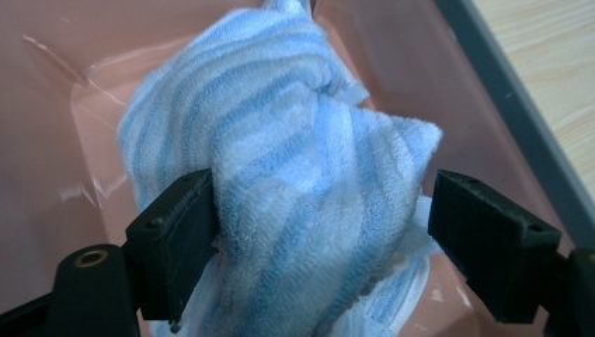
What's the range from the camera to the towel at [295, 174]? 9.6 centimetres from the camera.
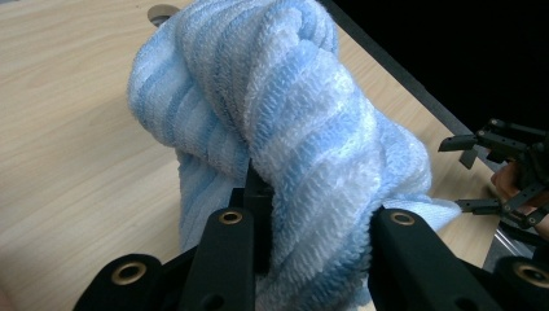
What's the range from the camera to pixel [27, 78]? 28.4 centimetres from the camera.
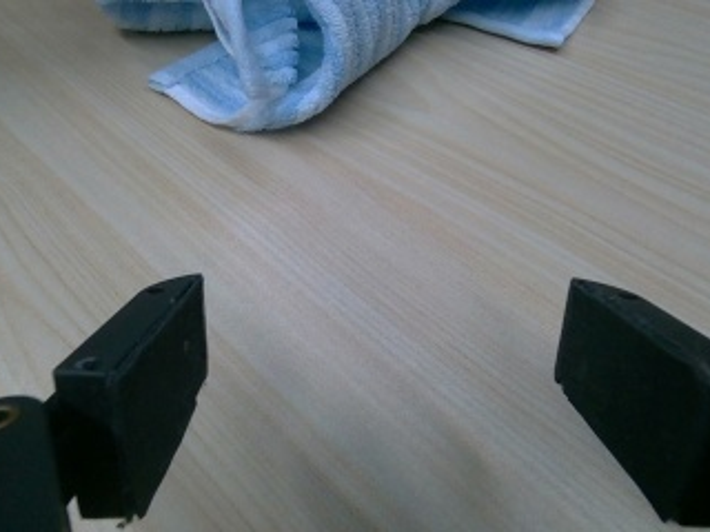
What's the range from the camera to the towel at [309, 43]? 20.8 centimetres from the camera.
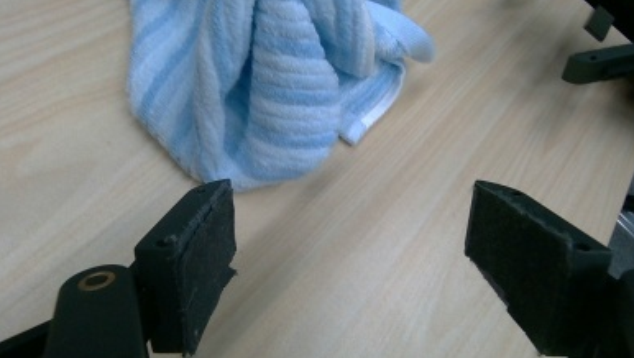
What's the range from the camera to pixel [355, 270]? 17.3 centimetres from the camera.
